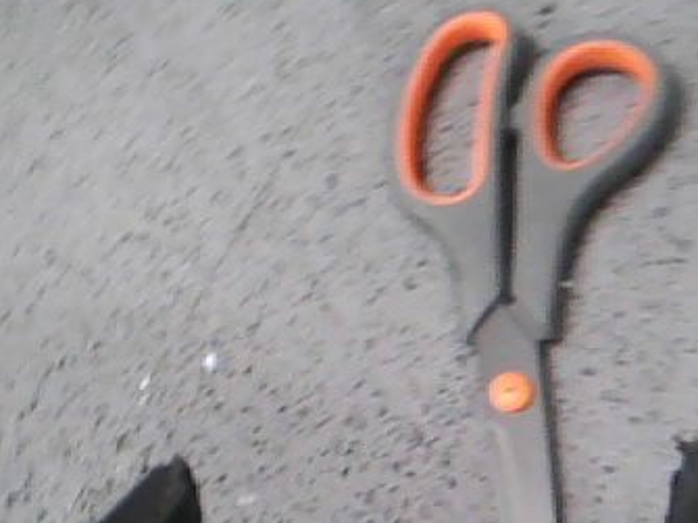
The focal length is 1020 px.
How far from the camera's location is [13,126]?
13.25 inches

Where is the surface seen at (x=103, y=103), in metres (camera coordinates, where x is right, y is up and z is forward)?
(-0.077, 0.050, 0.332)

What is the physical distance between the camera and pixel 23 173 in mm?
325

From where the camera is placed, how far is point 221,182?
11.96 inches

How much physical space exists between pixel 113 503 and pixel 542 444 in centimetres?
10.8

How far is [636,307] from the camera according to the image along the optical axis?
25.0cm

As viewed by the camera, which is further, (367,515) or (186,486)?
(367,515)

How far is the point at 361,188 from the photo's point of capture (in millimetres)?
290

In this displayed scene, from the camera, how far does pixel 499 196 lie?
10.41 inches

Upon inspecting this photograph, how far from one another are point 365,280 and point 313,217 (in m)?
0.027

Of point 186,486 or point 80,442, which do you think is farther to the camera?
point 80,442

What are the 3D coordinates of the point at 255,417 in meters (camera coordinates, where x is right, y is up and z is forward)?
(-0.024, -0.040, 0.263)

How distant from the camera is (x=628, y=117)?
278 mm

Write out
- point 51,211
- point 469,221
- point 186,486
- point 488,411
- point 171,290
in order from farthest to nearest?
point 51,211 → point 171,290 → point 469,221 → point 488,411 → point 186,486

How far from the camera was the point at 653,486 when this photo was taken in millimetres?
227

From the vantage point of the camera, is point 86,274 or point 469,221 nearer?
point 469,221

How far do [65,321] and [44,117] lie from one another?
77 mm

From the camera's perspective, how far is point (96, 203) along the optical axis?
31.2 cm

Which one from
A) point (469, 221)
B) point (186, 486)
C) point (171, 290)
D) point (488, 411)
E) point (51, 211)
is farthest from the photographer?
point (51, 211)

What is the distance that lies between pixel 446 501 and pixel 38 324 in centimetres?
12.8

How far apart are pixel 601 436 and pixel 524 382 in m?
0.022

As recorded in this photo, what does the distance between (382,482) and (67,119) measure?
162 mm

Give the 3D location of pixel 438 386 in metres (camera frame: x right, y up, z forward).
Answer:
(0.022, -0.031, 0.254)
